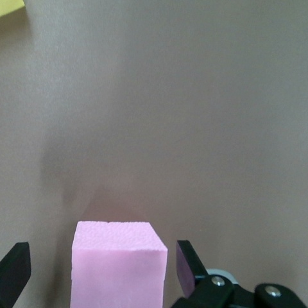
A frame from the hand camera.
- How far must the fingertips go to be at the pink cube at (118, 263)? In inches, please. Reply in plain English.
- The straight-line distance between the gripper tips and the pink cube at (118, 263) is 0.8 inches.
